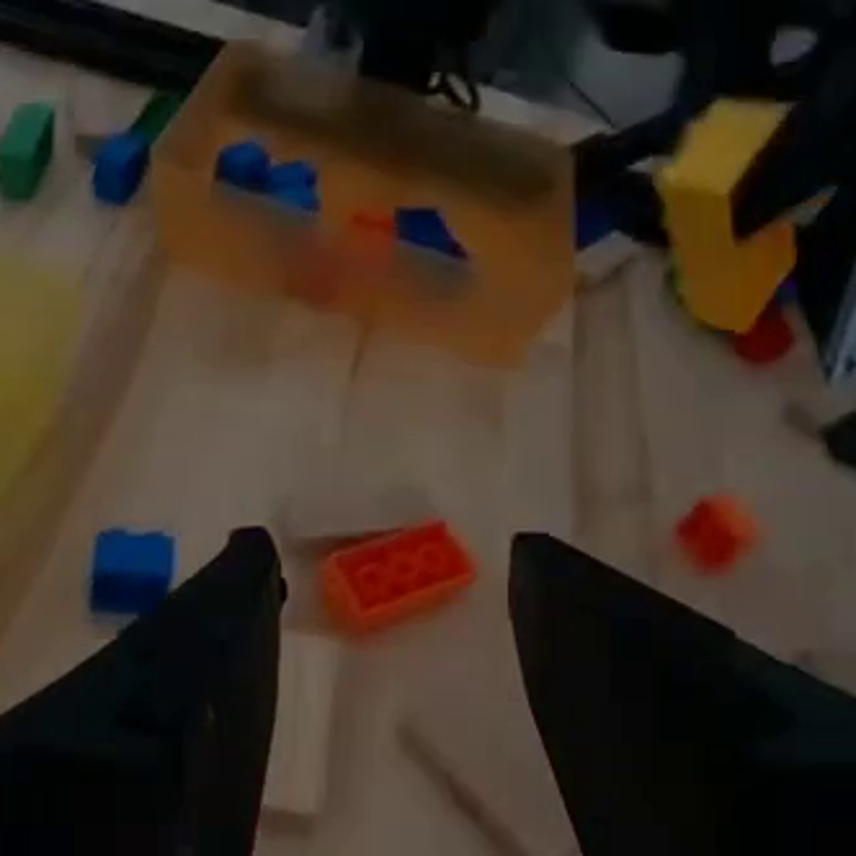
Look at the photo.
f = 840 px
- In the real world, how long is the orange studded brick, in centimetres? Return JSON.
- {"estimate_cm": 7.2}
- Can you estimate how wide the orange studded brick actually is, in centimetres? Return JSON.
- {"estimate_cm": 3.9}
